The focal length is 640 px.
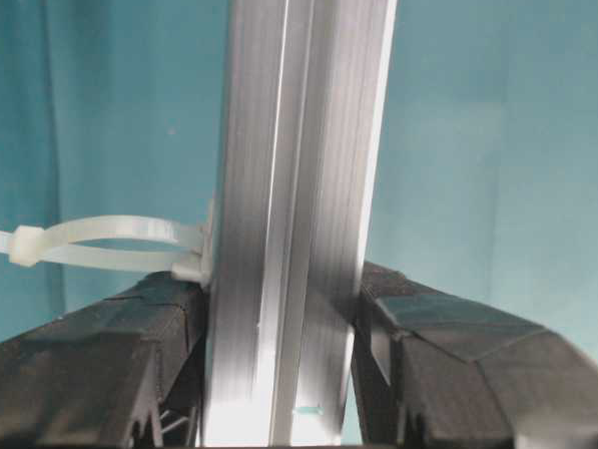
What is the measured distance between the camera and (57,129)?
0.461 m

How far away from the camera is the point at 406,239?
0.483m

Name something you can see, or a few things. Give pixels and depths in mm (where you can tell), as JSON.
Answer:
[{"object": "rail", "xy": [292, 190], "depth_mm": 110}, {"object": "zip tie", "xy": [93, 244]}]

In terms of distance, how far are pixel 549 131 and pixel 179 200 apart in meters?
0.274

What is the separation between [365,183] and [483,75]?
37.8cm

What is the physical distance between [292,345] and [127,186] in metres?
0.380

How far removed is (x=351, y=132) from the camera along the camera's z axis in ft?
0.355

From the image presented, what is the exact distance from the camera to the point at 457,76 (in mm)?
456

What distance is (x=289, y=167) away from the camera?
0.109 m

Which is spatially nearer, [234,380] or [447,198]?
[234,380]

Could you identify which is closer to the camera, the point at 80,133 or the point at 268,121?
the point at 268,121

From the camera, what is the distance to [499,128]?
0.464 metres

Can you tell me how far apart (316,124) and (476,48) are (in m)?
0.379

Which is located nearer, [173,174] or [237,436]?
[237,436]

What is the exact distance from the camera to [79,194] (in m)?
0.470

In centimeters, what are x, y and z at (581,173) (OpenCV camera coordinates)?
(20.6, -3.7, 46.9)

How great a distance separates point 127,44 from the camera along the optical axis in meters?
0.451

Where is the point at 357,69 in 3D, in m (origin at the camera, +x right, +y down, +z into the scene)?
(0.010, -0.026, 0.106)
